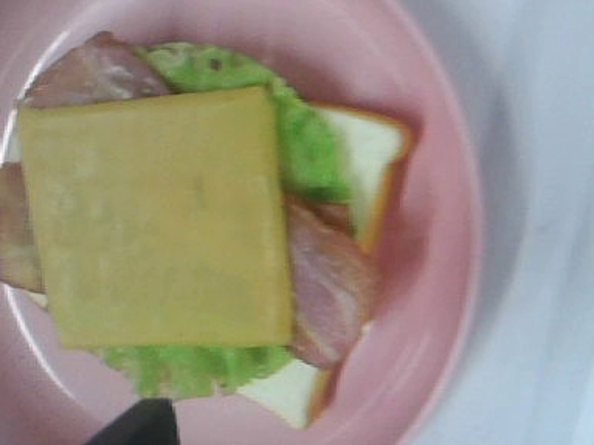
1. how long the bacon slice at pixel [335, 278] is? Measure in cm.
Around 4.2 cm, longest side.
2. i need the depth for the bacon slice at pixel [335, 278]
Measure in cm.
The depth is 23.5 cm.
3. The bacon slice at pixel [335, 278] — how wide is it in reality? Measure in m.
Looks like 0.027 m.
